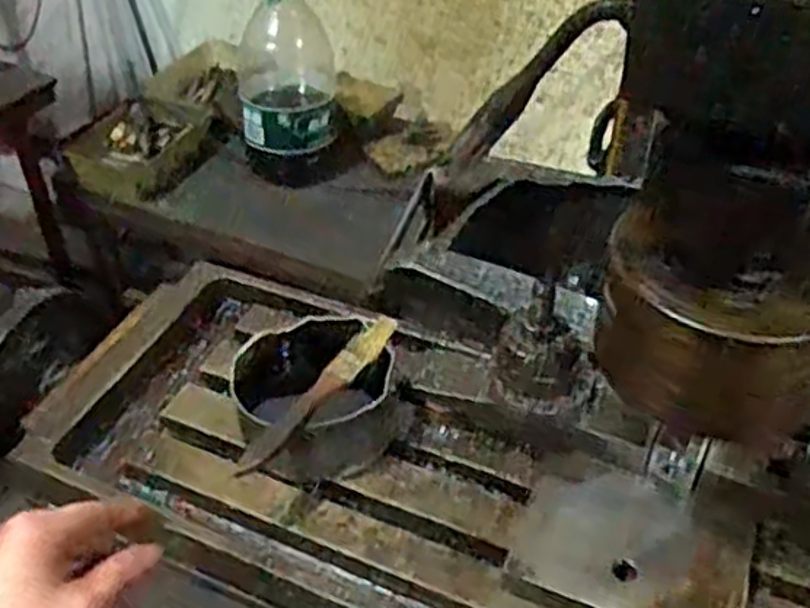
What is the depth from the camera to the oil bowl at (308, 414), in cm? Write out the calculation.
Opposite edges: (232, 400), (401, 401)
Actual size across the view ≈ 11.6 cm
Size in the image = √((401 − 232)² + (401 − 400)²) = 169 px
Focal length ≈ 870 px
Distance from the camera = focal length × actual size / size in the image = 870 × 11.6 / 169 = 59.7 cm
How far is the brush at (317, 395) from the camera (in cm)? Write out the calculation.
Opposite edges: (393, 319), (235, 476)
Actual size across the view ≈ 14.4 cm
Size in the image = √((393 − 235)² + (476 − 319)²) = 223 px
Distance from the camera = focal length × actual size / size in the image = 870 × 14.4 / 223 = 56.2 cm
